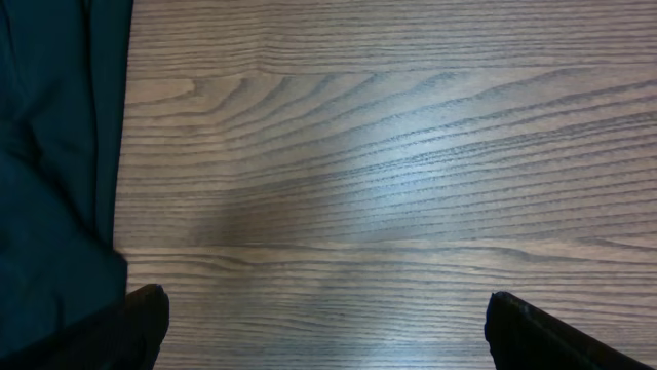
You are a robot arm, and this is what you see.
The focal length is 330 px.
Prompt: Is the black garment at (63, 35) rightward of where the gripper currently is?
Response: no

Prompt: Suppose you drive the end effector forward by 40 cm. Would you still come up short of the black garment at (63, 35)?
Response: no

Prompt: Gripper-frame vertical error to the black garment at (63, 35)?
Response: up: 6.5 cm

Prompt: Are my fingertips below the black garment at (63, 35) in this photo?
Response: yes

